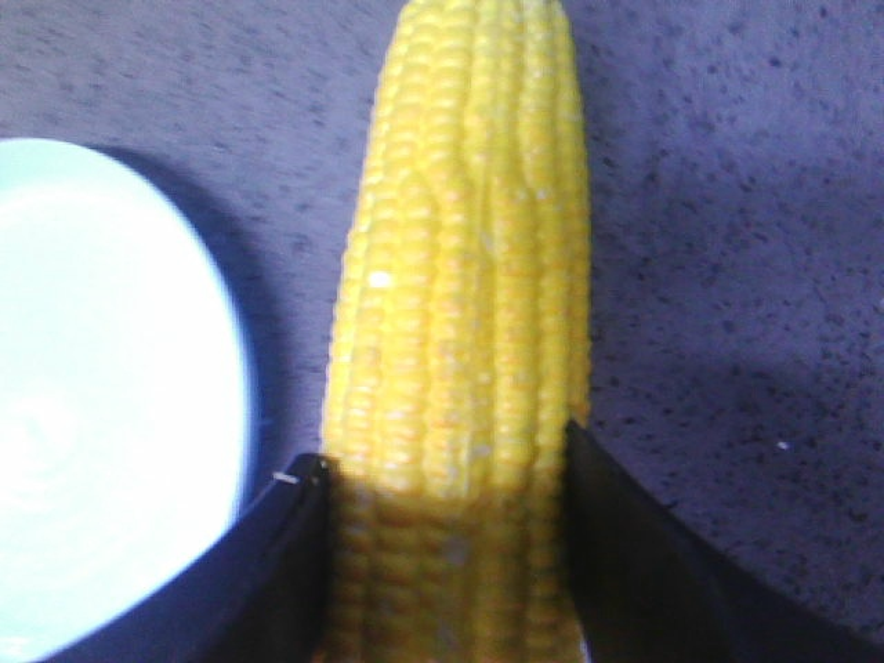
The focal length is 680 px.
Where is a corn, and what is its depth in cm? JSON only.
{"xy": [463, 333], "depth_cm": 10.6}
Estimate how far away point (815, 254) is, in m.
0.17
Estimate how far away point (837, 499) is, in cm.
16.3
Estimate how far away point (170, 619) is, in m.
0.07
